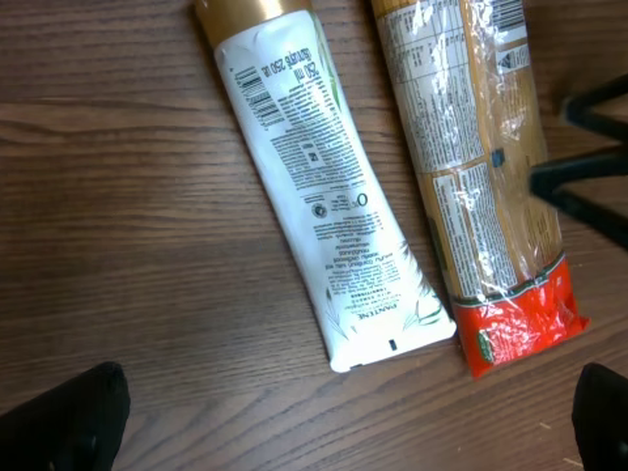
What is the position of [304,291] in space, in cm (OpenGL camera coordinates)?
(-0.5, -3.2, -24.7)

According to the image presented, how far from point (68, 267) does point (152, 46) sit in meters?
0.11

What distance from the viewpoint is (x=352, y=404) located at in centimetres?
27.1

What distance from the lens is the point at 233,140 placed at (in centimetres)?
22.1

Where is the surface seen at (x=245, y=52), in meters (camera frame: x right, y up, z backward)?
(-0.028, 0.075, -0.177)

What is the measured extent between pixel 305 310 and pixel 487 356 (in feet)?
0.38

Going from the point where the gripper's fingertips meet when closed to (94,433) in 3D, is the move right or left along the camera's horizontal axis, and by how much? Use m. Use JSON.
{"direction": "left", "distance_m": 0.049}

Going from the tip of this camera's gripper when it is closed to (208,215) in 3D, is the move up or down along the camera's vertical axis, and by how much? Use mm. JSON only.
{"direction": "up", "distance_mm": 45}

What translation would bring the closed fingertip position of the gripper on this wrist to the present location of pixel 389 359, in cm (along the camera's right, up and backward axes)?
(4.3, -4.6, -17.7)

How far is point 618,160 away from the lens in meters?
0.17

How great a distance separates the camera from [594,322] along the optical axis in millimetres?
315

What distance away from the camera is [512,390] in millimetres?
305

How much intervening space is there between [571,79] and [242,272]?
243 mm

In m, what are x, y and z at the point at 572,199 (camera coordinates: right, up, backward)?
(0.120, 0.017, -0.189)

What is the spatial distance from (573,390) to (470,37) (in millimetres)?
177

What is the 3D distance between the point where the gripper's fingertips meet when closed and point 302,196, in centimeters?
12.7

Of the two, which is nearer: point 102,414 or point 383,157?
point 102,414

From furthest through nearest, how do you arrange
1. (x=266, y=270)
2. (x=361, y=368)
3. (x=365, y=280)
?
(x=361, y=368) → (x=266, y=270) → (x=365, y=280)

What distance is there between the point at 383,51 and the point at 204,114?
97mm

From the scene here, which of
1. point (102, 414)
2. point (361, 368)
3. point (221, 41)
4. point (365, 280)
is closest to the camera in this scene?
point (102, 414)

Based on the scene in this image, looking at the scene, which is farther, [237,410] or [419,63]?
[237,410]

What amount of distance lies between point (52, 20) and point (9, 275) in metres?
0.12

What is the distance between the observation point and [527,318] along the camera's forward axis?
9.81 inches

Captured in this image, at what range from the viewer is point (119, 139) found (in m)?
0.21

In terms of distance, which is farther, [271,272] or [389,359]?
[389,359]

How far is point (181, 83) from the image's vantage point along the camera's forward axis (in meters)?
0.21

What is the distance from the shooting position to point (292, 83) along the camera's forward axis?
176mm
